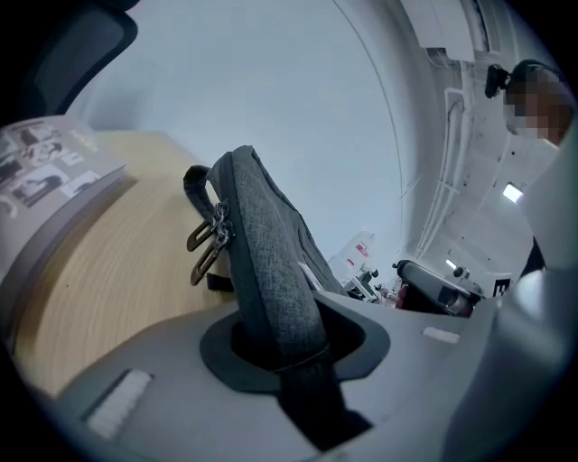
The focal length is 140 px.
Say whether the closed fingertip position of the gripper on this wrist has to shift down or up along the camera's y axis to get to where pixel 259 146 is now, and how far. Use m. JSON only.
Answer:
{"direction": "up", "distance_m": 0.497}

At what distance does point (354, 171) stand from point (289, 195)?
59.1 cm

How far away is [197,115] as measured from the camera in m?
0.462

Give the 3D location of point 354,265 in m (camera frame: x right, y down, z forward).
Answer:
(0.749, 0.455, 1.483)

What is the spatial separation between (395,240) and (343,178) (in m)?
2.178

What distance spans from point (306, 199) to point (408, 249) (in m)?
4.279

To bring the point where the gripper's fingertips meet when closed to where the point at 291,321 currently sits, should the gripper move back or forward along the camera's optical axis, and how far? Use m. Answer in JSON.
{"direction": "back", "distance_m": 0.042}

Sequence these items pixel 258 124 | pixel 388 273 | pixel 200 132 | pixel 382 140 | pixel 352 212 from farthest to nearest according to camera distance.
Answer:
pixel 388 273 → pixel 352 212 → pixel 382 140 → pixel 258 124 → pixel 200 132

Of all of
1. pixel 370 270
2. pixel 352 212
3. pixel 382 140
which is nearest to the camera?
pixel 382 140

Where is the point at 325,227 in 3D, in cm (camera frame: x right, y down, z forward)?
(33.1, 0.7, 126.6)

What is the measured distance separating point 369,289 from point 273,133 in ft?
7.549

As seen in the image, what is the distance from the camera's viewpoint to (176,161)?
1.217 ft

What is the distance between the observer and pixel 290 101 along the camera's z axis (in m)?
0.582

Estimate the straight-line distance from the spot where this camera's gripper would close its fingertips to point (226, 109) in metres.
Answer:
0.802

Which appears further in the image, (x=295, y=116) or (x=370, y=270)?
(x=370, y=270)

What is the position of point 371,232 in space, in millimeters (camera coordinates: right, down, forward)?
(1099, 72, 1693)

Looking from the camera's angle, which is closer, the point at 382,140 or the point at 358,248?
the point at 382,140

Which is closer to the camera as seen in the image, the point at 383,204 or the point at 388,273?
the point at 383,204

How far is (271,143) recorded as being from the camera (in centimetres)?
69.1

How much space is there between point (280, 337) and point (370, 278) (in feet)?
10.351

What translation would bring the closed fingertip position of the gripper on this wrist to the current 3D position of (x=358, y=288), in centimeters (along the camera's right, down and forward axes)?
(101.6, 87.9, 173.5)

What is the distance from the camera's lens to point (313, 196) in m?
1.008

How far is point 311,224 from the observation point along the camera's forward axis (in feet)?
3.812

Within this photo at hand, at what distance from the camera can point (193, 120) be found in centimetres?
46.6

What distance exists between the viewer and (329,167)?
0.915 metres

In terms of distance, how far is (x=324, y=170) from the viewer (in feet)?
3.000

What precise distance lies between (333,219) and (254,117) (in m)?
1.019
